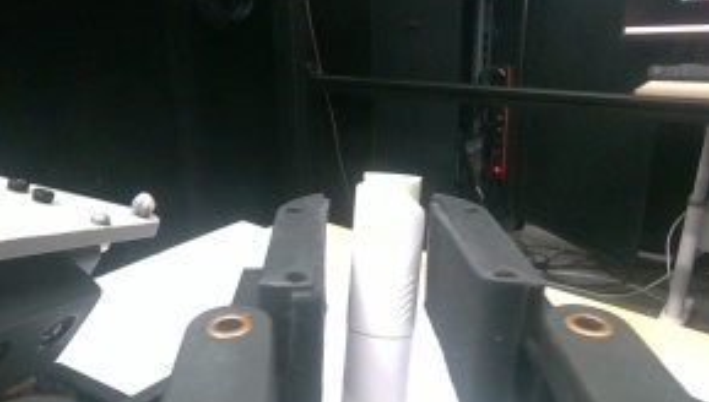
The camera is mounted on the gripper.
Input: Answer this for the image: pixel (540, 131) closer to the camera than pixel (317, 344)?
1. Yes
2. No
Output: 2
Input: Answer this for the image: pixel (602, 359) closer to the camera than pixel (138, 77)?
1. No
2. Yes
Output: 2
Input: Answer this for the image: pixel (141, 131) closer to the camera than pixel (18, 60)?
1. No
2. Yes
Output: 1
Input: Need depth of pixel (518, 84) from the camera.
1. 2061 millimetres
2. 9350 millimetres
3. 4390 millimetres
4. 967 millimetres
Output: 1
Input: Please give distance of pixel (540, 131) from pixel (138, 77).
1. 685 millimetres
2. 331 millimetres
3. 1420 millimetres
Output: 3
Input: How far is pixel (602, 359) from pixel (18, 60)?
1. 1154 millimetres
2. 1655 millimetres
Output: 1
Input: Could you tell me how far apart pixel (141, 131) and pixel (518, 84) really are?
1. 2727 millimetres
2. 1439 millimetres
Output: 2
